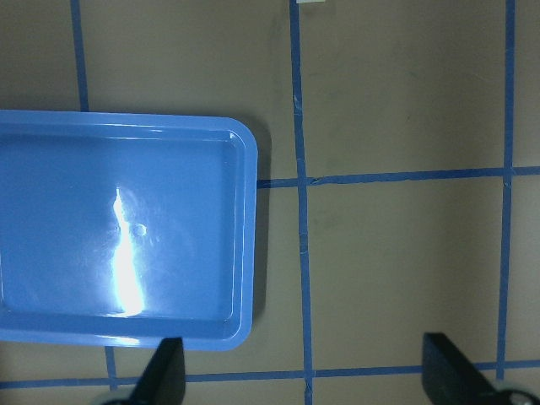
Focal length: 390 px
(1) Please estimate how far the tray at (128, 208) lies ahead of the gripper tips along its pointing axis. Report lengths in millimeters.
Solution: 307 millimeters.
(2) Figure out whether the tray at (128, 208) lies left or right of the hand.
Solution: Left.
